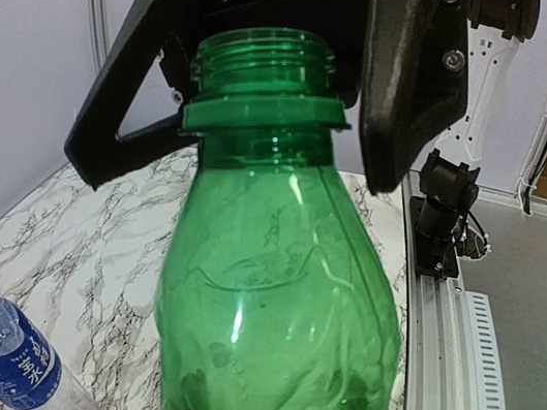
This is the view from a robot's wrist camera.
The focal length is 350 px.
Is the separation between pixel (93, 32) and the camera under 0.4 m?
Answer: No.
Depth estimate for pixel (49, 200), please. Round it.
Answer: It's 0.57 m away.
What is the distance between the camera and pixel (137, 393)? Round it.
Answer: Around 0.31 m.
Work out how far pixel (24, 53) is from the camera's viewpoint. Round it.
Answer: It's 0.52 m away.
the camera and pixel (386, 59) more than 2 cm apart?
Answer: Yes.
